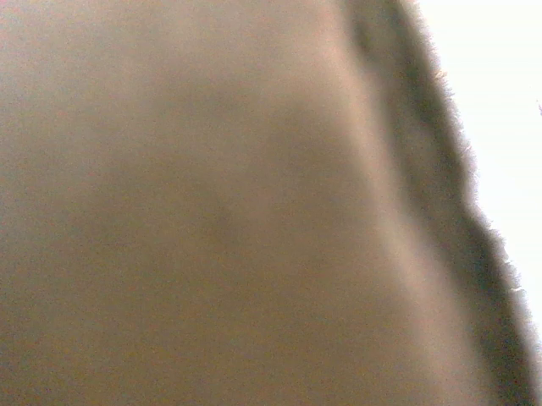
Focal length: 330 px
Find the distance between point (x=508, y=185) and the camera. Answer in millimetres. 207 mm
Tell me how far into the scene point (x=537, y=164) sits, measured from the camera. Answer in millimetres. 212 mm
How far into the scene is point (x=520, y=234), counting from the camera in millimetres? 198 mm
Give me the range from the camera to point (x=475, y=25). Answer in millimetres. 247 mm
In this picture, how far from the camera is point (x=499, y=120) in millimetres? 222 mm
Compute the depth of point (x=504, y=88) in camera coordinates. Answer in millimetres. 231 mm
how far apart point (x=504, y=88) and point (x=499, y=120)
Answer in millimetres. 28 mm
